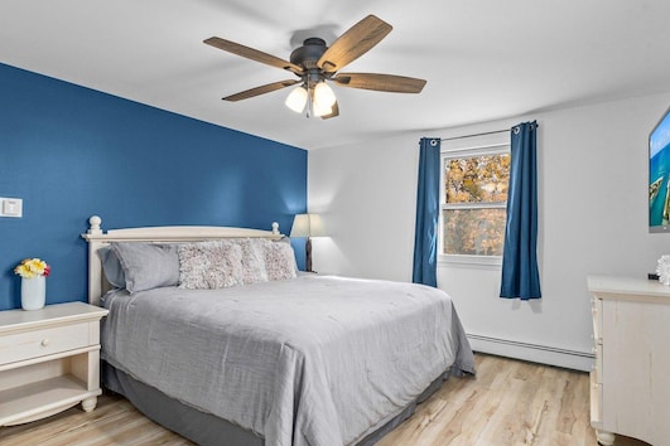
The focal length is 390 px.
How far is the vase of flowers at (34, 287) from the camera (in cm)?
251.0
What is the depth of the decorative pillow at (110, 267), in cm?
287.9
